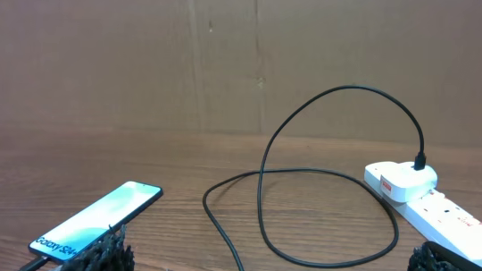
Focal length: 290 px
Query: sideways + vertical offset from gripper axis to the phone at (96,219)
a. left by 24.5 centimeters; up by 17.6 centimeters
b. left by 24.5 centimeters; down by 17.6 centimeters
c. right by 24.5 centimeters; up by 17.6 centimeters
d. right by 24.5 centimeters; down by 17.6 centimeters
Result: b
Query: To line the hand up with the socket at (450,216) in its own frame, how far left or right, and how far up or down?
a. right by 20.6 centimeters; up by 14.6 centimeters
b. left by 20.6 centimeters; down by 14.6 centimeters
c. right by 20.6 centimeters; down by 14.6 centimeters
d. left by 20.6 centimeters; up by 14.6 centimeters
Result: c
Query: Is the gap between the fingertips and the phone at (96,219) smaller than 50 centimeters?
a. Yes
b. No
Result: a
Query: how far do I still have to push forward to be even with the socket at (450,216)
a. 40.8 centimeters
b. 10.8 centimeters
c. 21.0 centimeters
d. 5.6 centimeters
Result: c
